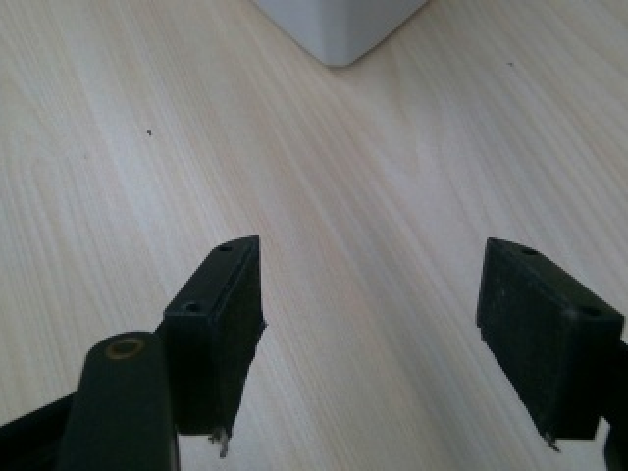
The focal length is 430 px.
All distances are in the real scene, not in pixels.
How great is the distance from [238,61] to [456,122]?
11.7 cm

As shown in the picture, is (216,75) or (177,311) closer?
(177,311)

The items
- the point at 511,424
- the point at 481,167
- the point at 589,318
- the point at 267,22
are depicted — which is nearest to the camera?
the point at 589,318

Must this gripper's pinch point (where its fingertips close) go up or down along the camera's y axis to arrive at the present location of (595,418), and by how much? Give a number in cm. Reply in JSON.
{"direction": "down", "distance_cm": 2.5}

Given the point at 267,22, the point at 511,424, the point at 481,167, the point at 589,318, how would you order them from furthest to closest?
the point at 267,22
the point at 481,167
the point at 511,424
the point at 589,318

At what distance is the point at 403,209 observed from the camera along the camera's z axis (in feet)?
0.669

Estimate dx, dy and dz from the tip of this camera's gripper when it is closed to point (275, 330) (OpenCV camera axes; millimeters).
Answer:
(-30, 37, 86)

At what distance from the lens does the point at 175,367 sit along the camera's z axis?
71 mm

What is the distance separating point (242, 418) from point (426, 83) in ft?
0.605

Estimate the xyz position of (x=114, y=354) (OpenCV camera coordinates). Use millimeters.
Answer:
(-30, 18, 66)

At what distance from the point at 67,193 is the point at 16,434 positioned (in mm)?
182

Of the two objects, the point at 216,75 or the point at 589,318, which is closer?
the point at 589,318

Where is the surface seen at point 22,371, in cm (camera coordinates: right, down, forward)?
(-13.5, 6.4, 20.2)

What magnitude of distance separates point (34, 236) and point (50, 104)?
70mm

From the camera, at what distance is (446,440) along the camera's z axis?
18.3 cm

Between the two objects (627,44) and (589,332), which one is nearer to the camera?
(589,332)

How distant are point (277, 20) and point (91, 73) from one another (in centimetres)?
10.3

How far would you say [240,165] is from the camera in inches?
8.41

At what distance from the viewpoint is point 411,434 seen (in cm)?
18.5

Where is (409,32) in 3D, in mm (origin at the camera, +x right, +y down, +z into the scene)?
(50, -106, 221)

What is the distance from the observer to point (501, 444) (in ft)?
0.594

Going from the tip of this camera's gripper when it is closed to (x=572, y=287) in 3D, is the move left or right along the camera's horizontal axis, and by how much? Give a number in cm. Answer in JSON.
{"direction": "right", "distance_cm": 3.3}

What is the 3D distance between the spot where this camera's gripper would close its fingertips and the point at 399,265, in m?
0.092

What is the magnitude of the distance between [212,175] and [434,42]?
0.133m

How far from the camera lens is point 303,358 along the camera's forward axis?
0.638 ft

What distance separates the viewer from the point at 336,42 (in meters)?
0.197

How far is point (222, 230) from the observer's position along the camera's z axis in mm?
208
